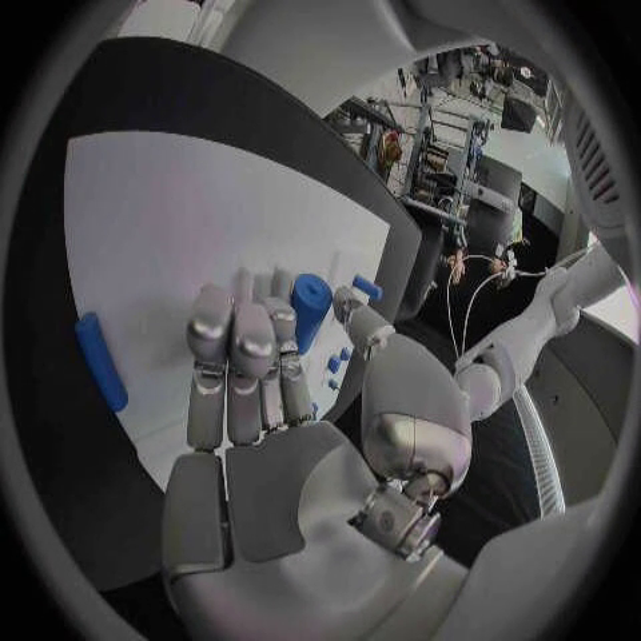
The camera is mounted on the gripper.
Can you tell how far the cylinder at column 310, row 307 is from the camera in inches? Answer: I'd say 5.5 inches.
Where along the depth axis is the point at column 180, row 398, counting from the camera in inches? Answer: Depth: 4.5 inches.
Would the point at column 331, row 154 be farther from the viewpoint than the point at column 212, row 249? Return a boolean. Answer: true
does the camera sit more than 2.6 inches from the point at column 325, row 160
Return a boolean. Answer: true
